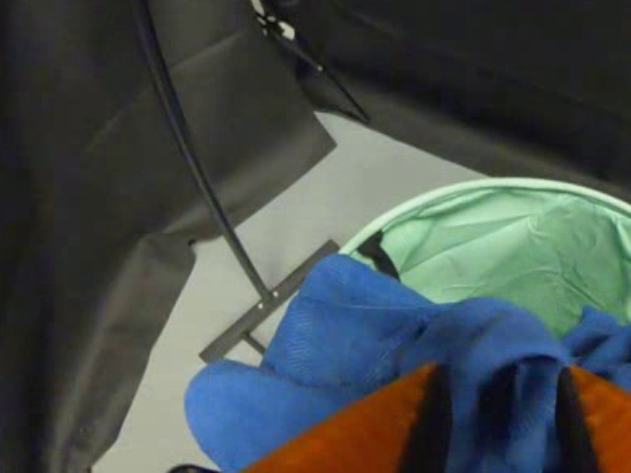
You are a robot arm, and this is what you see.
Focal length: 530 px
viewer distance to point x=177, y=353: 90.0 centimeters
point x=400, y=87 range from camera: 86.5 centimeters
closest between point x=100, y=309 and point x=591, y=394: point x=591, y=394
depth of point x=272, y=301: 86.4 centimeters
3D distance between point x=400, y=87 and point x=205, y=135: 35.8 centimeters
